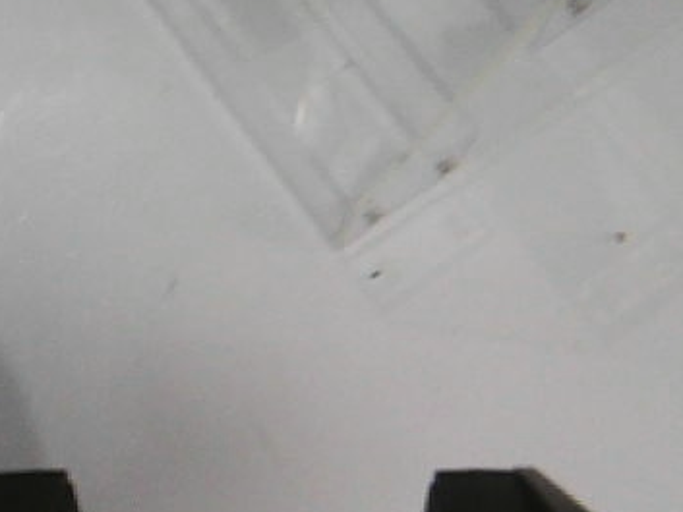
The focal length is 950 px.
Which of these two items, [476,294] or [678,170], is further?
[678,170]

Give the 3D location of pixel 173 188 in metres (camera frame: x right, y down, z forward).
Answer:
(-0.060, -0.024, 0.337)

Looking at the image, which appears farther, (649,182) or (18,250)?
(649,182)

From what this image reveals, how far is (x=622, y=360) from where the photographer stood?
0.337 m

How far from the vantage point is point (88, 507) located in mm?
295

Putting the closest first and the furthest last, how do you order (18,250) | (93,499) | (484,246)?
(93,499) < (18,250) < (484,246)

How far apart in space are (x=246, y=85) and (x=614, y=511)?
194 mm

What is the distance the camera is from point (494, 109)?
0.366 m

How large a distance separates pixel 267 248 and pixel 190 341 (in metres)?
0.043

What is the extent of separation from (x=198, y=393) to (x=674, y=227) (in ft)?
0.589

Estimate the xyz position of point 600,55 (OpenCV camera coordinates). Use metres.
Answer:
(0.097, -0.076, 0.381)

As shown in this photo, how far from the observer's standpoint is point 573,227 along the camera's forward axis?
1.157 ft

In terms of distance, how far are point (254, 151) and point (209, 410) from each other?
0.317ft

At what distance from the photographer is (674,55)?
38.5 centimetres

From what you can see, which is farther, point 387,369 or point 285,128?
point 285,128

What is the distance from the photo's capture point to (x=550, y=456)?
0.322 metres

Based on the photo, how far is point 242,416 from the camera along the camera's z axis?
31.2 centimetres

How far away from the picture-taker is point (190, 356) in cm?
31.7

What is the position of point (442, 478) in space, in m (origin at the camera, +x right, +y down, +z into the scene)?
(0.012, 0.026, 0.113)

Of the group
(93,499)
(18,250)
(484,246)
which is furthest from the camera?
(484,246)

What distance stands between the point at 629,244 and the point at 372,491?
0.423 feet

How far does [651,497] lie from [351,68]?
182 millimetres

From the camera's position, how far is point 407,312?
333 millimetres
